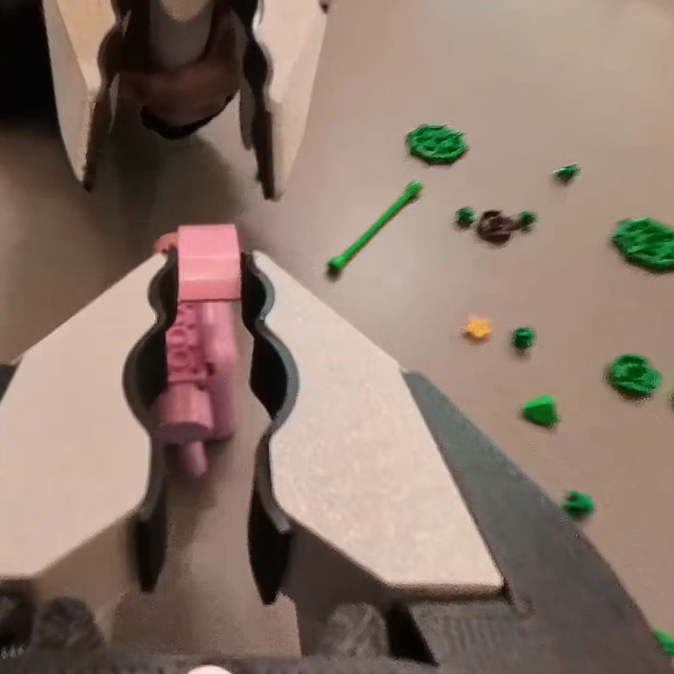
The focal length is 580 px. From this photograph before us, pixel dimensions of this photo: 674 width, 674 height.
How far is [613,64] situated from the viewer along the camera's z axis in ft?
1.209

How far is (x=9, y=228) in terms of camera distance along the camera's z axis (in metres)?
0.244

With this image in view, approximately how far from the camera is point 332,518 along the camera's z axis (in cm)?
7.3

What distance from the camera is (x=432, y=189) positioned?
11.50 inches

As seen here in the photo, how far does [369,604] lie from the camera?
68 mm

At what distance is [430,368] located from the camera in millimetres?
235

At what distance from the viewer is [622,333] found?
0.257 metres

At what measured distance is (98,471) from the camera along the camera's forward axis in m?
0.072

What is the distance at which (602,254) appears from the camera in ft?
0.920
